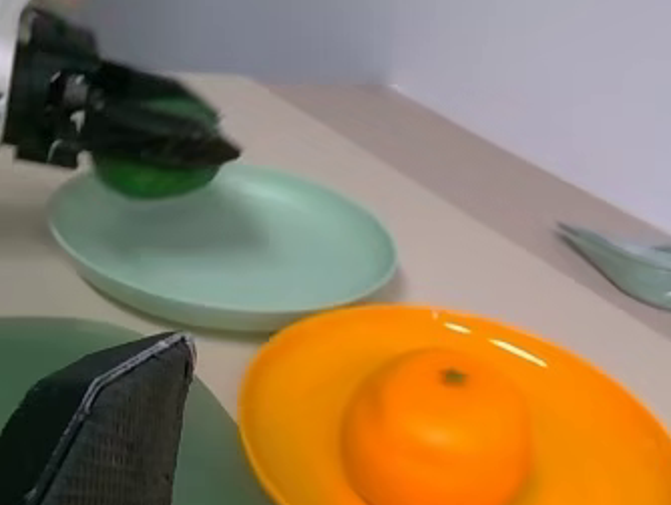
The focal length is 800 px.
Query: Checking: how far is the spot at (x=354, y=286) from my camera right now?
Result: About 0.466 metres.
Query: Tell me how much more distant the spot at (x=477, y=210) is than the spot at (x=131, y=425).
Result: It's 0.561 metres deeper.
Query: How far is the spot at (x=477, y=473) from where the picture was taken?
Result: About 0.291 metres from the camera.
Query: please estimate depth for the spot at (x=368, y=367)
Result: Estimated at 0.385 metres.
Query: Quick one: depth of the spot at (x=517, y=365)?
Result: I'd say 0.404 metres.
